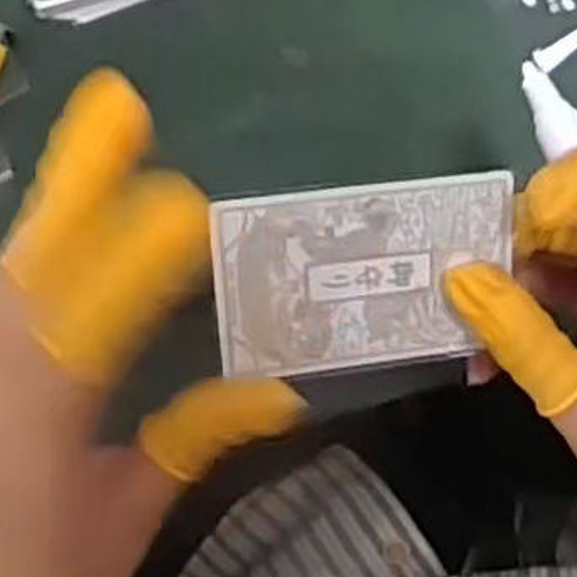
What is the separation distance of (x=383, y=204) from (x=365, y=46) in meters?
0.115

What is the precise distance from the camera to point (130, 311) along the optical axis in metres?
0.249

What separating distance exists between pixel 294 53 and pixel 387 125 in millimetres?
43

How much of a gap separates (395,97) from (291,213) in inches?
4.46

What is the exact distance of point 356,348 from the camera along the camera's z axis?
0.310 m

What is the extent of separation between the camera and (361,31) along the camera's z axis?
1.276 feet

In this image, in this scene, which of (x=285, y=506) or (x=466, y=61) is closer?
(x=466, y=61)

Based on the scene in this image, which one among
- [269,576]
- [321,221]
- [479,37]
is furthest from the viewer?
[269,576]

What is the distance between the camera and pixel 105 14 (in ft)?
1.309

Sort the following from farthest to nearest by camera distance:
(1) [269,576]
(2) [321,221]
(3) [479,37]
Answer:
(1) [269,576] > (3) [479,37] > (2) [321,221]

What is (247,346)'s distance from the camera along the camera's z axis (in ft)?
0.994

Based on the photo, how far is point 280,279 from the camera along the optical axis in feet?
0.978

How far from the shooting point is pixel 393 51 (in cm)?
38.7

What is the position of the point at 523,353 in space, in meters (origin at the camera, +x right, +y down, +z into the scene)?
(0.066, 0.018, 0.297)

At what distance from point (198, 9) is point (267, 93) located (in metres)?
0.040

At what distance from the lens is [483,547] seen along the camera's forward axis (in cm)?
49.7

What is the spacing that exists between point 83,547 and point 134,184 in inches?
3.86

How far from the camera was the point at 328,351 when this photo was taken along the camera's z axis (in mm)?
309

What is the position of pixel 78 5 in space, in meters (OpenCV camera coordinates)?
(-0.076, -0.103, 0.398)

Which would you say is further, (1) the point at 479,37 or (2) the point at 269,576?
(2) the point at 269,576

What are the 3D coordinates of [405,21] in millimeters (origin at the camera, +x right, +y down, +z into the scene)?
(42, -97, 387)

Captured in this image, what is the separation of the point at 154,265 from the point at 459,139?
0.171m

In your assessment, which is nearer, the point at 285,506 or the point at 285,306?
the point at 285,306
